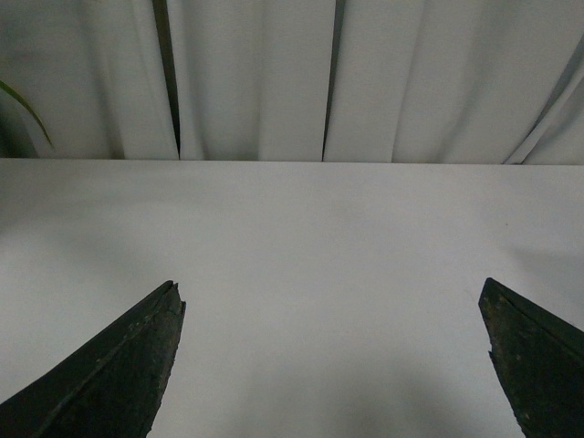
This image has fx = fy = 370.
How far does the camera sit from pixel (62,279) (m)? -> About 0.351 m.
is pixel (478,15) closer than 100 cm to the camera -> Yes.
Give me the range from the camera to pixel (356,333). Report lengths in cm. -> About 31.7 cm.
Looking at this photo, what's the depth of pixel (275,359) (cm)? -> About 29.3 cm.
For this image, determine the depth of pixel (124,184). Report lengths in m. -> About 0.500 m.
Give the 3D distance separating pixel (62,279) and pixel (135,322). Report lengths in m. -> About 0.334 m.
